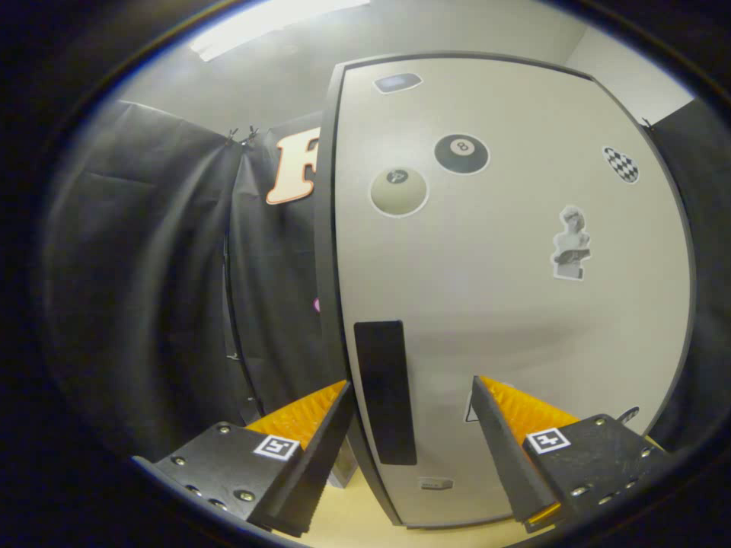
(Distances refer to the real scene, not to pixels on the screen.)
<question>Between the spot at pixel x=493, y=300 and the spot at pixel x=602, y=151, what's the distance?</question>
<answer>0.208 m.</answer>
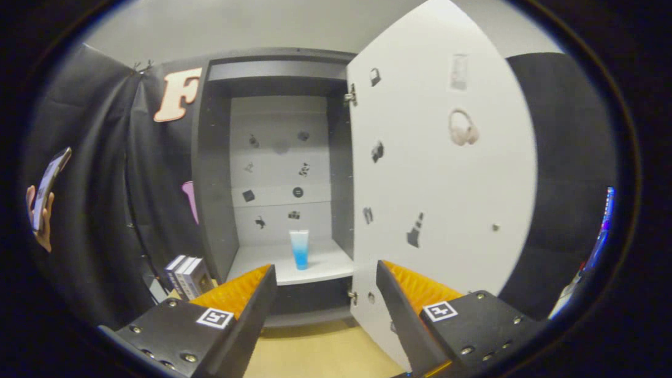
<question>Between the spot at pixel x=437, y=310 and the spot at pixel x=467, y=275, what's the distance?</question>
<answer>0.168 m.</answer>
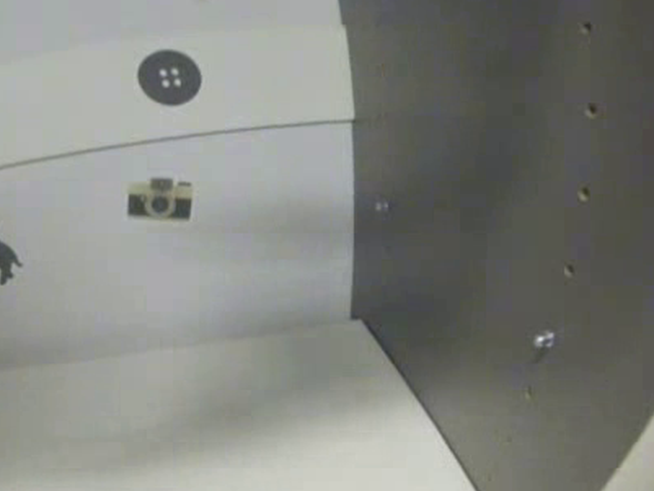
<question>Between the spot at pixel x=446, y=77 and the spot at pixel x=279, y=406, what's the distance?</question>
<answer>0.238 m.</answer>
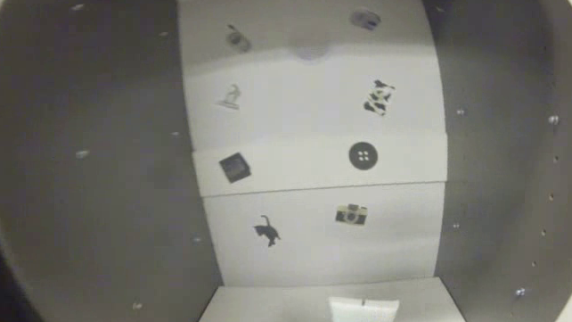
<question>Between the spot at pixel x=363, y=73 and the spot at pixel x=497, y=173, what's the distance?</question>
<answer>0.237 m.</answer>
